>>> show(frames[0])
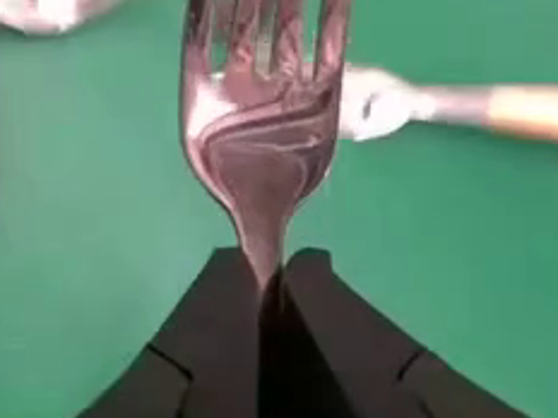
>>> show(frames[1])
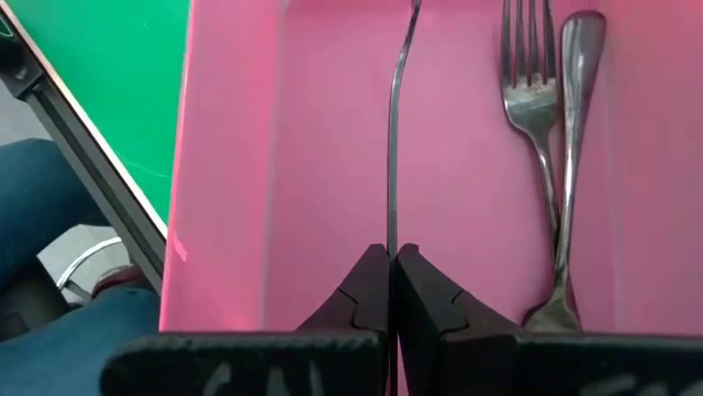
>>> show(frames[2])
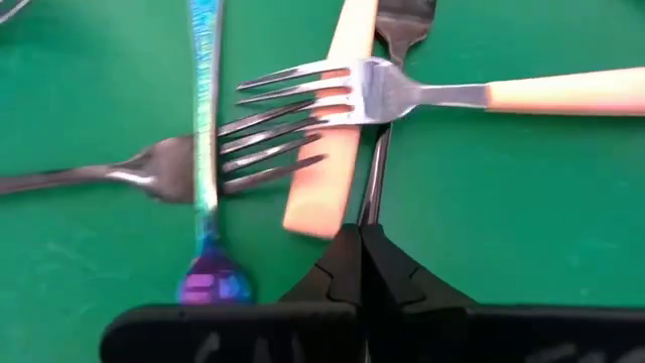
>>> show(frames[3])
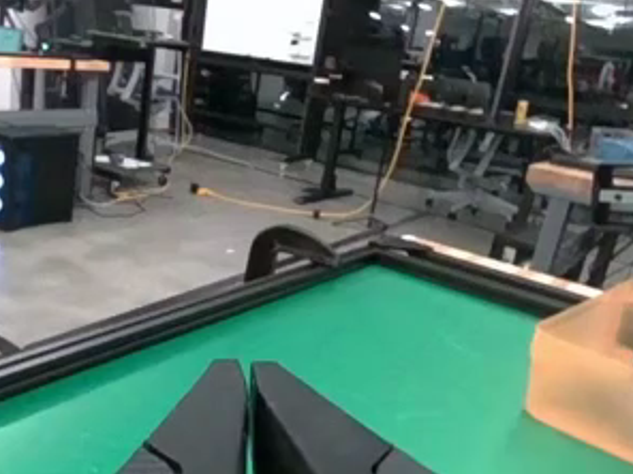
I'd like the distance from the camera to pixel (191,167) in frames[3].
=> 515.9 centimeters
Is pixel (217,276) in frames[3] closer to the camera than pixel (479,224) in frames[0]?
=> no
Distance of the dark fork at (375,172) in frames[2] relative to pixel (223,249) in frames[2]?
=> 5.8 centimeters
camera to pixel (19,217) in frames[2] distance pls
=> 11.2 centimeters
